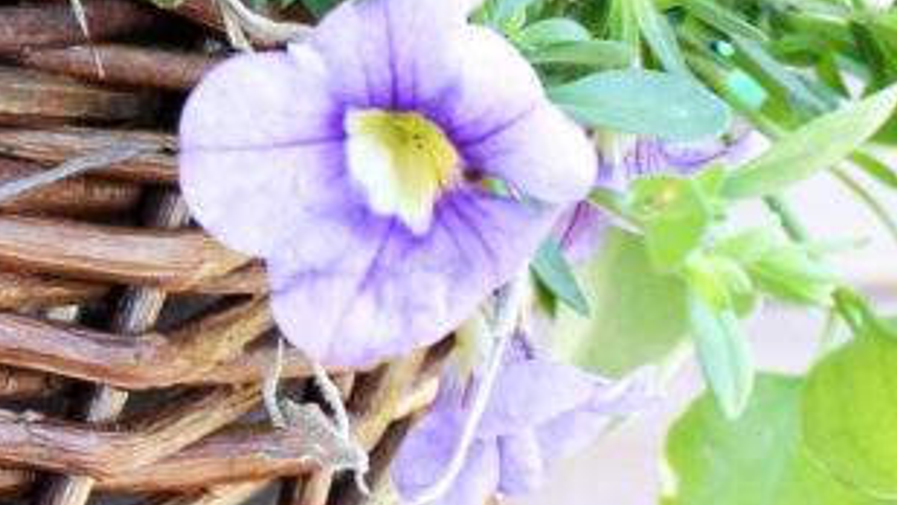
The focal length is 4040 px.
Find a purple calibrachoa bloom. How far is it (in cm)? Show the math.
Pixel: (381, 166)
Opposite edges: (222, 242), (544, 97)
Size in the image = √((544 − 222)² + (242 − 97)²) = 353 px
Actual size ≈ 2.7 cm
Depth = focal length × actual size / size in the image = 4040 × 2.7 / 353 = 30.9 cm
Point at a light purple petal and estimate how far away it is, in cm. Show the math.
Pixel: (265, 152)
Opposite edges: (265, 56), (265, 259)
Size in the image = 259 − 56 = 203 px
Actual size ≈ 1.5 cm
Depth = focal length × actual size / size in the image = 4040 × 1.5 / 203 = 29.9 cm
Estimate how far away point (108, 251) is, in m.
0.32
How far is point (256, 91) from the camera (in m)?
0.30
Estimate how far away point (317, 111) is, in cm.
30.7
